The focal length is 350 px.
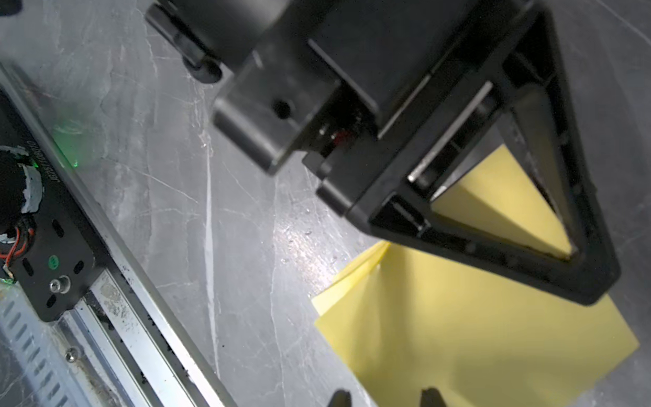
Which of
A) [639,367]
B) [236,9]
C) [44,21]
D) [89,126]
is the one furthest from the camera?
[44,21]

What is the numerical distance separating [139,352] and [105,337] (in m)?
0.04

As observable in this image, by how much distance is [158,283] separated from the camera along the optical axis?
0.28 meters

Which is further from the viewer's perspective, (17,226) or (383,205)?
(17,226)

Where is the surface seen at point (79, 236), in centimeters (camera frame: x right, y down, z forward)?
(-18.4, 2.4, 29.9)

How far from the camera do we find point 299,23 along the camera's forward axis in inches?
2.71

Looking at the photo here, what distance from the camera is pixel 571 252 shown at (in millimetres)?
99

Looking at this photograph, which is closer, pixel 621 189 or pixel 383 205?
pixel 383 205

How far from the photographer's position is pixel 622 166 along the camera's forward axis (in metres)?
0.17

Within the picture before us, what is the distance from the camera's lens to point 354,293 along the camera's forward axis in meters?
0.12

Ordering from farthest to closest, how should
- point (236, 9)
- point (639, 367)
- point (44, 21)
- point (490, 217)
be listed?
1. point (44, 21)
2. point (639, 367)
3. point (490, 217)
4. point (236, 9)

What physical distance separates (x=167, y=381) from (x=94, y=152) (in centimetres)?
17.8

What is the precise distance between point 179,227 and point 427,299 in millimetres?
214

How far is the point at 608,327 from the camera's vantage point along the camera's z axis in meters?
0.10

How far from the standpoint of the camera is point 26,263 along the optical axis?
32.3 cm

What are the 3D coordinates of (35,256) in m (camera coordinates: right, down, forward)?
(-0.226, 0.040, 0.317)

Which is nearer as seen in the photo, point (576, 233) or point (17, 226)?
point (576, 233)

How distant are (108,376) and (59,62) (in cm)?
24.5

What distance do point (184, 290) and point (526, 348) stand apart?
23.4 cm

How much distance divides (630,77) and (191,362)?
32.1 cm

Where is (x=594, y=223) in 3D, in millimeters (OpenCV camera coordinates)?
(82, 6, 97)

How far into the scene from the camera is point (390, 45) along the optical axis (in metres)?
0.07

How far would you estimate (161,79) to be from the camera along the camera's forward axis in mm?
291
